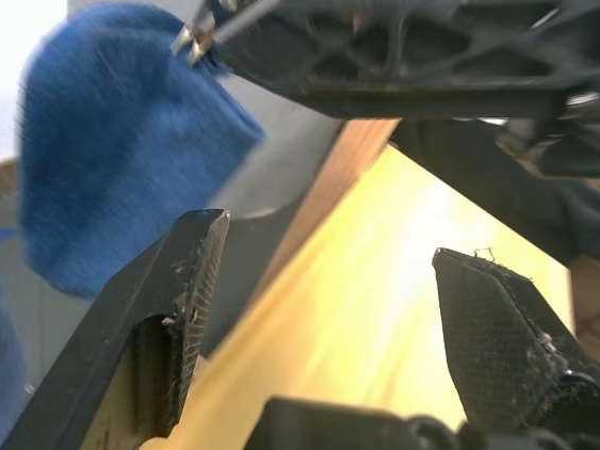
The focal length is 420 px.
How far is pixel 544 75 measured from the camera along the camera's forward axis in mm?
73

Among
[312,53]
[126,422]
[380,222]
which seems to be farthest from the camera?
[380,222]

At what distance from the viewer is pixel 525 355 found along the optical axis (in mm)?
67

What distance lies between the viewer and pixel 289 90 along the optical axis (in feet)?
0.299

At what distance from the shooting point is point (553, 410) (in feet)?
0.201

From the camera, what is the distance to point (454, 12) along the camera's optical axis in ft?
0.230

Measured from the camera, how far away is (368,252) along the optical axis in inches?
15.35

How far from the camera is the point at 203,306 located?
0.248 ft

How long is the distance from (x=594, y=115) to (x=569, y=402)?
0.051 meters

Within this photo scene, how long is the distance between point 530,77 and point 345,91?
3.4 cm

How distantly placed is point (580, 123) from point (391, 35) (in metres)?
0.040

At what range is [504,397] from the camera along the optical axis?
70 millimetres

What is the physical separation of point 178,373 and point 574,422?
0.194 feet

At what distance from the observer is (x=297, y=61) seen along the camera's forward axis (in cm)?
8.6

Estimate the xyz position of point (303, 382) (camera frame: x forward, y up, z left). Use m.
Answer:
(0.285, -0.106, -0.002)

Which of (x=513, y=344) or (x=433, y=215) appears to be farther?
(x=433, y=215)

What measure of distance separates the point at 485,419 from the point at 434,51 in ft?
0.219

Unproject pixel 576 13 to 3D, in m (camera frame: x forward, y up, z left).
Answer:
(0.066, 0.034, -0.044)

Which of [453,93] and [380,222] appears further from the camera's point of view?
[380,222]

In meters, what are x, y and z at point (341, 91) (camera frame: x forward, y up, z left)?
(0.087, 0.028, -0.009)

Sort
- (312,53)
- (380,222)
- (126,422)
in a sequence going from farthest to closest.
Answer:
1. (380,222)
2. (312,53)
3. (126,422)

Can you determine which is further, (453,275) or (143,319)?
(453,275)
